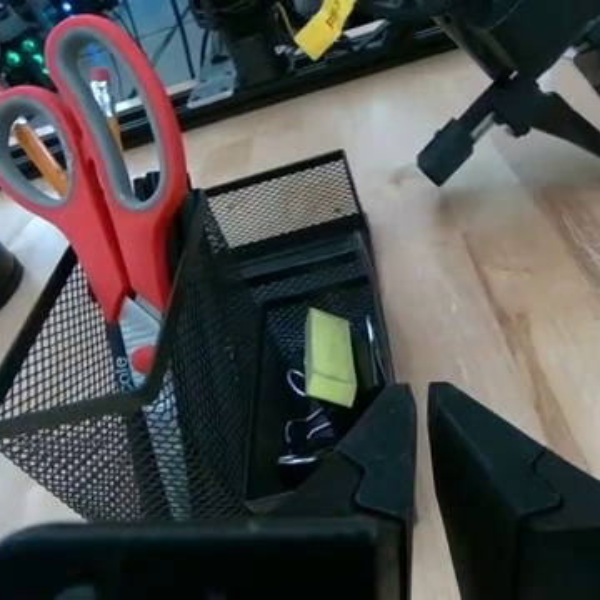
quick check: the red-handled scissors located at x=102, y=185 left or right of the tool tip With respect to the fingers, the red-handled scissors located at x=102, y=185 is located on the left.
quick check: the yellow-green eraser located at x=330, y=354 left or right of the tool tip With respect to the fingers, the yellow-green eraser located at x=330, y=354 is located on the left.
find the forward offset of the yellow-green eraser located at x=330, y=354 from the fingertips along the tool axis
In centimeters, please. The remaining forward travel before the fingers are even with the yellow-green eraser located at x=330, y=354 is 10.8 cm.
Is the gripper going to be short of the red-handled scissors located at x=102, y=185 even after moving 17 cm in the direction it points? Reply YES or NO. NO.
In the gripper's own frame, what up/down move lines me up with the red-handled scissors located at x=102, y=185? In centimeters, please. The up/down move of the end effector in its own frame that lines it up with the red-handled scissors located at x=102, y=185 is 3.1 cm up.
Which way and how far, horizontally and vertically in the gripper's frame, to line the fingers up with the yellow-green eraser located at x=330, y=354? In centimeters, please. The sideways and vertical offset from the gripper's axis to the yellow-green eraser located at x=330, y=354 is 2.4 cm left and 4.0 cm down.
